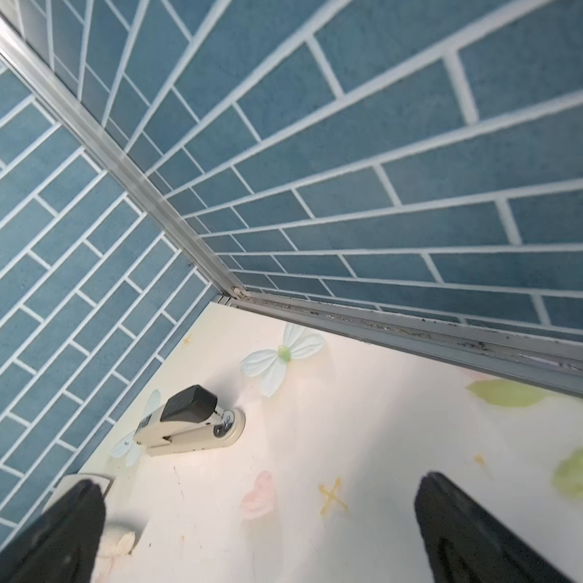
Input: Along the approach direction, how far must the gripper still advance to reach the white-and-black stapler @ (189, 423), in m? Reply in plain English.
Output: The approach depth from the fingertips to the white-and-black stapler @ (189, 423) is about 0.188 m.
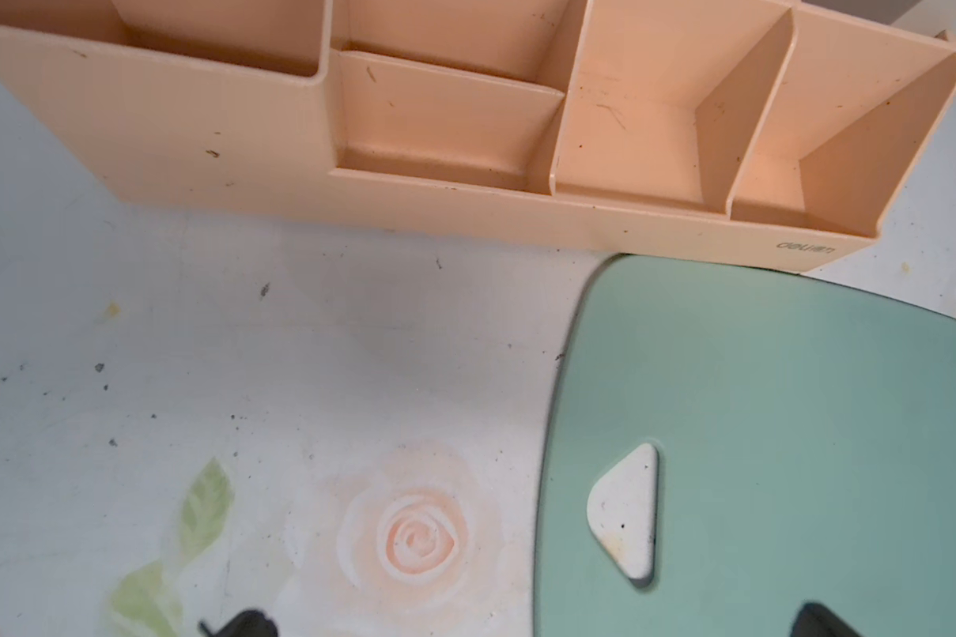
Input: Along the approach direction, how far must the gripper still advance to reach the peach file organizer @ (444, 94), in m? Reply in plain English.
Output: The approach depth from the fingertips to the peach file organizer @ (444, 94) is about 0.139 m.
